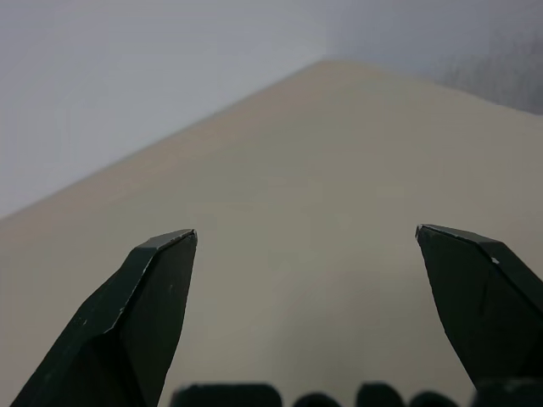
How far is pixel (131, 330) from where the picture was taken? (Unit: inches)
2.4 inches
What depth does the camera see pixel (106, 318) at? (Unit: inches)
2.3 inches
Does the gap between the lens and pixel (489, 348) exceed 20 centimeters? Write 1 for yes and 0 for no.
0
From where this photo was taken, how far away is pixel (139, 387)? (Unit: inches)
2.5 inches
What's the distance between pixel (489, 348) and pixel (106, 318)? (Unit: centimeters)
7.7 centimeters
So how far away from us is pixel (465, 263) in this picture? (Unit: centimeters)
7.8 centimeters
